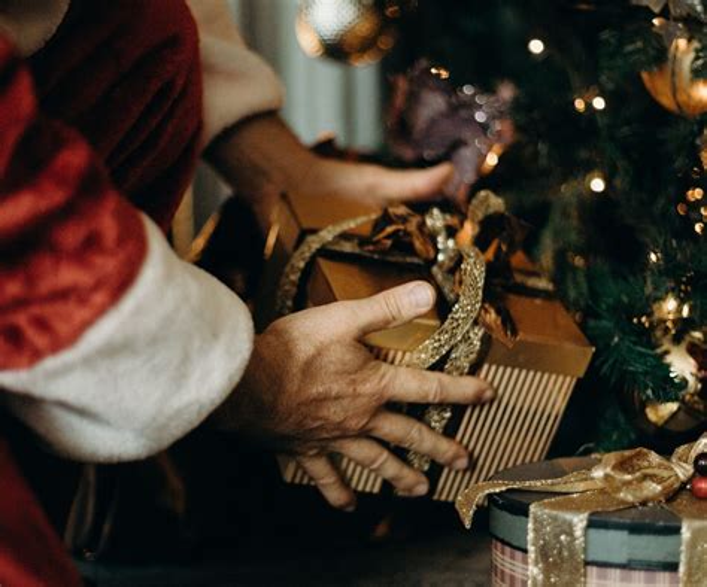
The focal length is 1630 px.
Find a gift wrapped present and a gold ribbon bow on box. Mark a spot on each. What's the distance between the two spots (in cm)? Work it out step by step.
Gift wrapped present: at (460, 313), depth ≈ 112.0 cm
Gold ribbon bow on box: at (446, 271), depth ≈ 116.0 cm
Offset in the image plane ≈ 3.0 cm
Depth offset = 116.0 - 112.0 = 4.0 cm
Distance = sqrt(offset in the image plane^2 + depth offset^2) = sqrt(3.0^2 + 4.0^2) = 5.0 cm
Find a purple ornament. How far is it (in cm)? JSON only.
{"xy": [446, 122], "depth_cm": 150.2}
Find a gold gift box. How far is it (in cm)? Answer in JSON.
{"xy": [503, 365], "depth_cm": 113.3}
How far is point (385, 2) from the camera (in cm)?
146.0
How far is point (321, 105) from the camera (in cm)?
201.7
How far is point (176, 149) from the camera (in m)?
1.139
